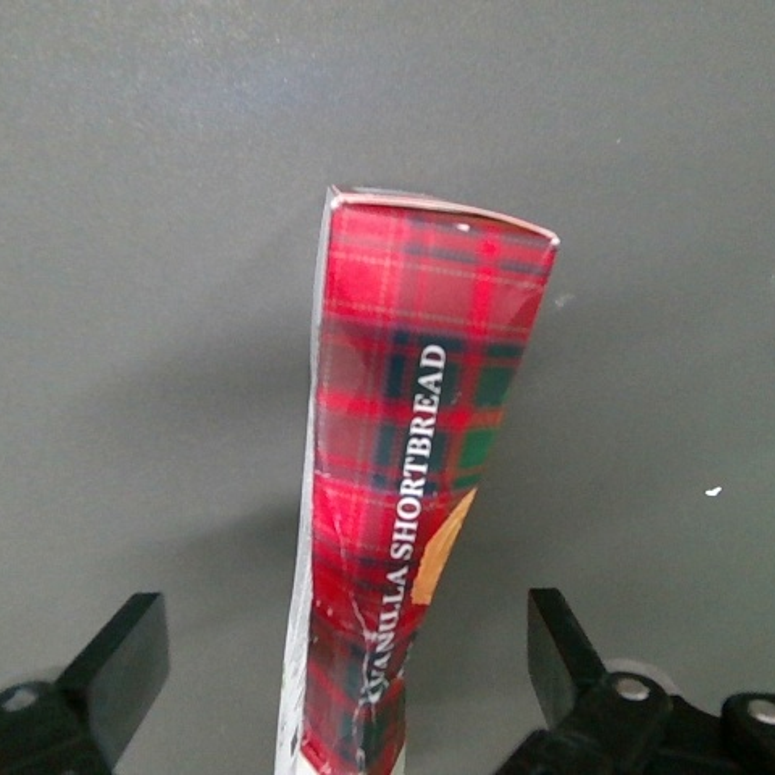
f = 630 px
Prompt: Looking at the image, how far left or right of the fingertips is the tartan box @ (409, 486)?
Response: Right 0.6 in

